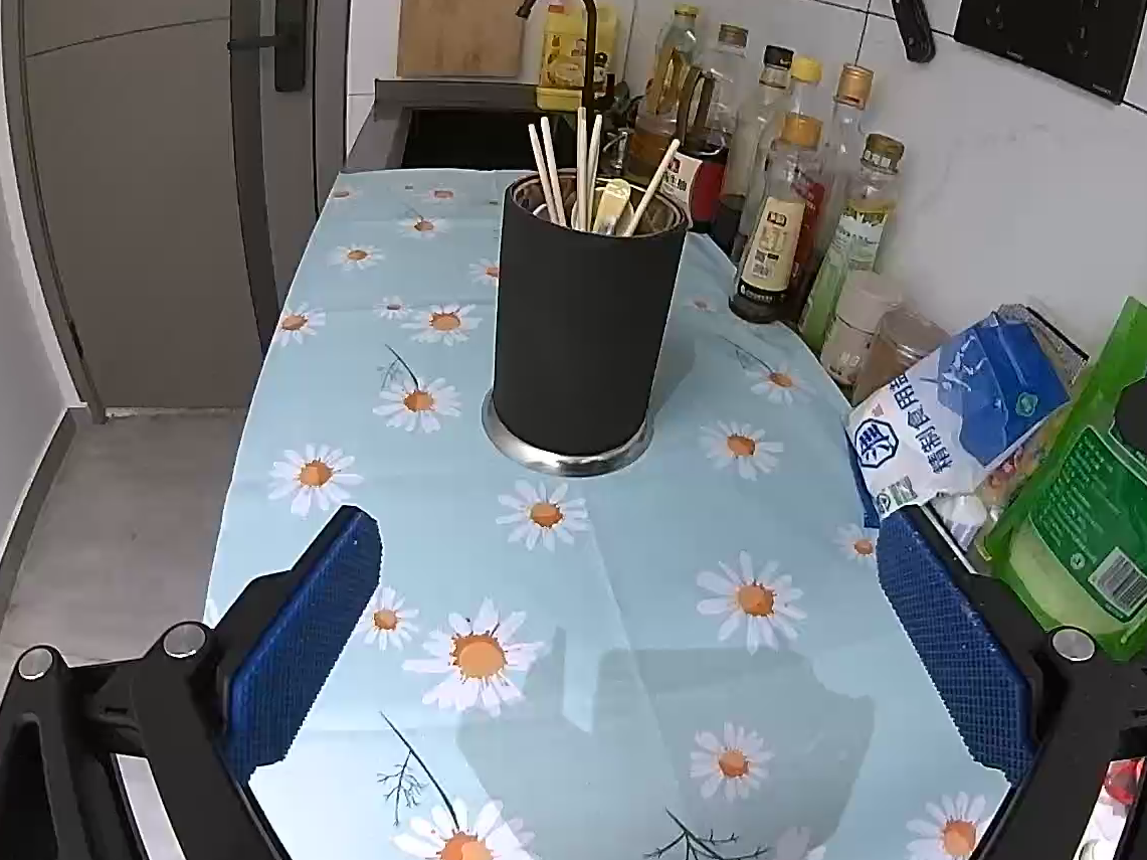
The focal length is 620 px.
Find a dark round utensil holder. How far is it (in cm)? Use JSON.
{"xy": [582, 306], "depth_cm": 33.1}
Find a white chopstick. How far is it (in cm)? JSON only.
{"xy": [649, 201], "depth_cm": 38.2}
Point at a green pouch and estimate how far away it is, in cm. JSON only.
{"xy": [1108, 541], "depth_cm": 27.4}
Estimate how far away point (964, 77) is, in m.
0.427
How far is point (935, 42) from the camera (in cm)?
45.1
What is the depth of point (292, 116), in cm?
112.7
